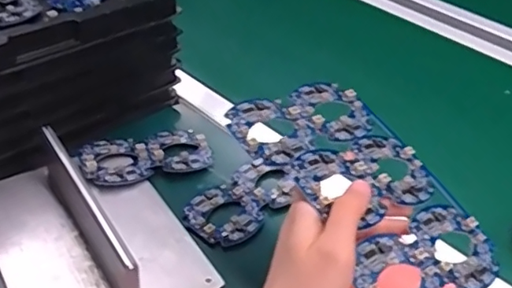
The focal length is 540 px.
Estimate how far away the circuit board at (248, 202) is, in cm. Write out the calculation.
Edges: (188, 228), (287, 164)
Actual size ≈ 10.9 cm
Size in pixels = √((287 − 188)² + (228 − 164)²) = 118 px
Distance = focal length × actual size ÷ size in pixels = 540 × 10.9 ÷ 118 = 49.9 cm
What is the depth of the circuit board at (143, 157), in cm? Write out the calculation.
Edges: (80, 168), (210, 148)
Actual size ≈ 12.9 cm
Size in pixels = √((210 − 80)² + (168 − 148)²) = 132 px
Distance = focal length × actual size ÷ size in pixels = 540 × 12.9 ÷ 132 = 52.8 cm
